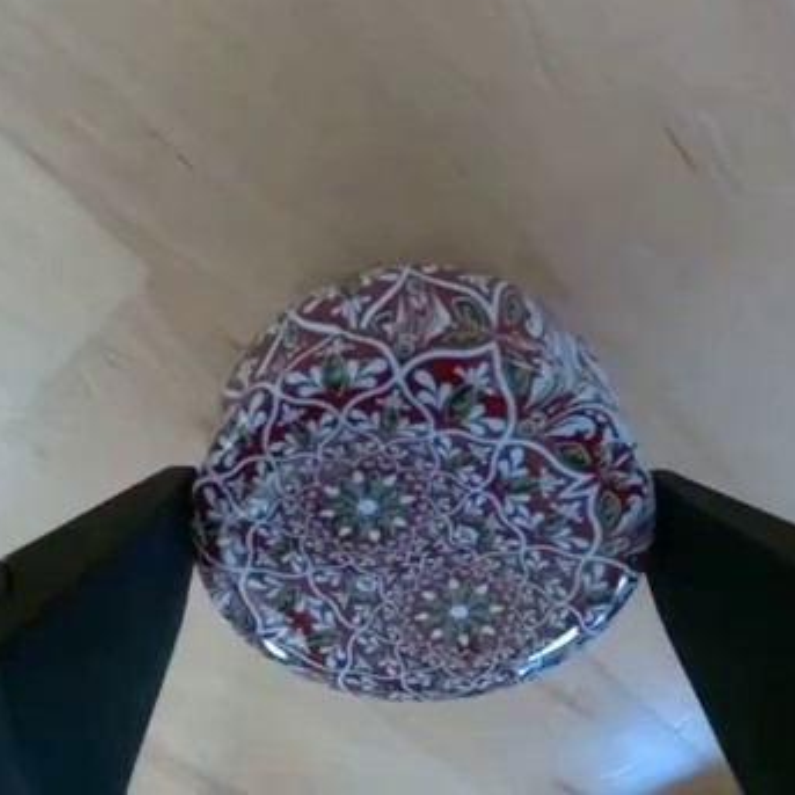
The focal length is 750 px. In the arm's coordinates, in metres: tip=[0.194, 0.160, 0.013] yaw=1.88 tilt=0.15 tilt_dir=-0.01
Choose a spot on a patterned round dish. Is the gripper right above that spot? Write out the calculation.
Patterned round dish: at (422, 483)
Going straight down, the gripper lands at: (428, 501)
Offset right in the picture ≈ -0.001 m
Offset up in the picture ≈ 0.012 m
Picture right, in the arm's axes = (cos(yaw), sin(yaw)) = (cos(1.88), sin(1.88)) = (-0.304, 0.953)
Picture up, in the arm's axes = (-sin(yaw), cos(yaw)) = (-0.953, -0.304)
Move = offset right · picture right + offset up · picture up = -0.001 · (-0.304, 0.953) + 0.012 · (-0.953, -0.304) = (-0.011, -0.005) m
New position = tip + move = (0.194, 0.160) + (-0.011, -0.005) = (0.183, 0.155) m
Distance to move = √((-0.011)² + (-0.005)²) = 0.012 m
Lined up (within 0.02 m)? 0.012 < 0.02, so yes
